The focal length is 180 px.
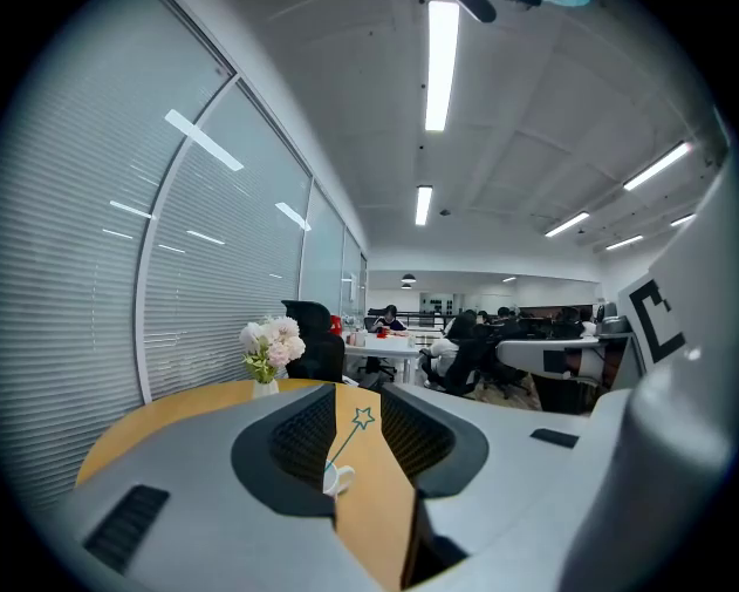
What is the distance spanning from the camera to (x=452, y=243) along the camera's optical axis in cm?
421.8

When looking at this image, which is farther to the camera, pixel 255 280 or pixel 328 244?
pixel 328 244

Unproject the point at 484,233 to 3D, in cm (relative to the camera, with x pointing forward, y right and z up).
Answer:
(404.3, 299.8, 162.3)

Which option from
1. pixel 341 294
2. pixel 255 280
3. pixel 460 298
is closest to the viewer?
pixel 255 280

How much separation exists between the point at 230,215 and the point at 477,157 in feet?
11.898

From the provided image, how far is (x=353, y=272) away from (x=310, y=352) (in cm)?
234.3

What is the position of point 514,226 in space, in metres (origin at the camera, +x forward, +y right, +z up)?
(3.857, 3.931, 1.871)

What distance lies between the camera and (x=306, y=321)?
0.886 m

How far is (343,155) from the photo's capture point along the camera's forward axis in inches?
89.99

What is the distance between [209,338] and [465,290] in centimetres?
605.5

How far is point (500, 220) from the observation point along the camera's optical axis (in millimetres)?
3914

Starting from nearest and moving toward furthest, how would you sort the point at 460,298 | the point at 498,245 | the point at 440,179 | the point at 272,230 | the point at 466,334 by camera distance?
the point at 272,230
the point at 466,334
the point at 440,179
the point at 498,245
the point at 460,298

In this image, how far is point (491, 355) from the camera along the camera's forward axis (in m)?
2.109

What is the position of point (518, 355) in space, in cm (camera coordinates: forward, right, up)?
(14.4, 15.0, -6.0)

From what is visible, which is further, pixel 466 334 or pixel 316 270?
pixel 316 270

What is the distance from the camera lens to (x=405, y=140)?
2.162 m

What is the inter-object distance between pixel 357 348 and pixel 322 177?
73.80 inches

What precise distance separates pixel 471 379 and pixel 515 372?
0.885 meters

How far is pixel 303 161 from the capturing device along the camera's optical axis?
4.183 ft

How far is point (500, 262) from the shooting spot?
4.018 metres

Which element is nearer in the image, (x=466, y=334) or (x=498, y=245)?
(x=466, y=334)

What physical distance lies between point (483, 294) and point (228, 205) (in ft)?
21.090

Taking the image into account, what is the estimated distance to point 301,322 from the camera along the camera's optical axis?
88.9cm
